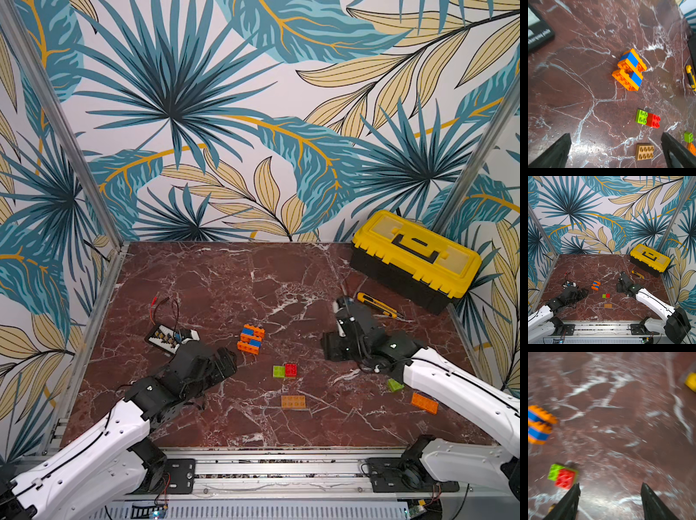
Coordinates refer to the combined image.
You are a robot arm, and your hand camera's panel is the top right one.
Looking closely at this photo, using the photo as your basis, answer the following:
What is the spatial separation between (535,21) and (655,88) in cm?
31.7

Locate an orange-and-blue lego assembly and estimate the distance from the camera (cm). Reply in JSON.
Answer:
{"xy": [630, 69], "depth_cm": 22.1}

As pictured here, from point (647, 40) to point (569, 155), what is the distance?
335 millimetres

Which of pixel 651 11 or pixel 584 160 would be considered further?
pixel 651 11

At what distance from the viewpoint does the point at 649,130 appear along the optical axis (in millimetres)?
280

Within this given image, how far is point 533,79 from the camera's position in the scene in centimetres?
14.4

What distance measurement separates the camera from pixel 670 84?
36.3 cm

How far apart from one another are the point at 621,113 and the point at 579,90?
0.111 meters

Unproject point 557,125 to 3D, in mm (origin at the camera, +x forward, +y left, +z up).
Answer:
(156, 88, -63)

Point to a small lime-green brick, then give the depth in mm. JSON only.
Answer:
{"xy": [689, 136], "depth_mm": 387}

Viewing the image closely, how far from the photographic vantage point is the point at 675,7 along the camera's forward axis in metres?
0.424

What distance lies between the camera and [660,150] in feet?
0.999

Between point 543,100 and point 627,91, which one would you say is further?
point 627,91

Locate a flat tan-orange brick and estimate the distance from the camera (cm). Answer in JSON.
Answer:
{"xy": [645, 152], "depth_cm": 25.1}

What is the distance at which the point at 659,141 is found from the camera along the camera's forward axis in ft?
0.995

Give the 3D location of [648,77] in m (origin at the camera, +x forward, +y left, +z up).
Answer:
(0.289, -0.113, 0.018)

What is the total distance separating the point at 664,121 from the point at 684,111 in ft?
0.581

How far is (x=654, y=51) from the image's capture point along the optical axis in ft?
1.034

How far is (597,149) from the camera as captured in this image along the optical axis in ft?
0.622

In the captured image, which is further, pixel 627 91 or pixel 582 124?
pixel 627 91
